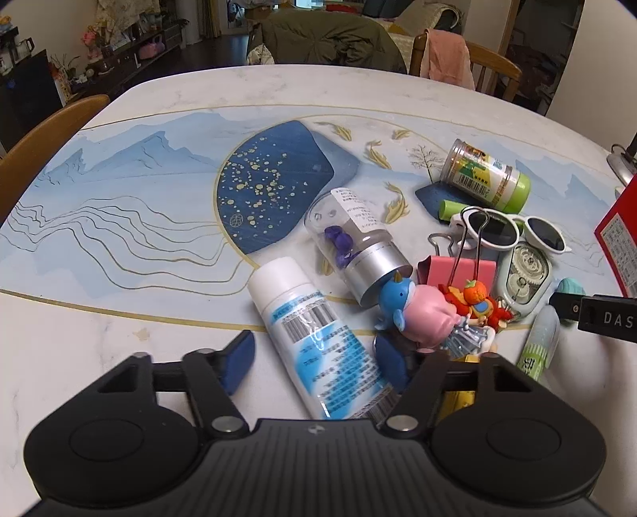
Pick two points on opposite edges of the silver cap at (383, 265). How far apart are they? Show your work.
True size ≈ 3.5 cm
Endpoints: (352, 291), (400, 251)
Size in the image = √((400 - 352)² + (291 - 251)²) = 62 px
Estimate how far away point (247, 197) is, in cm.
23.4
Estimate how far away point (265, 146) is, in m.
0.278
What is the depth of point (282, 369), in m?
0.157
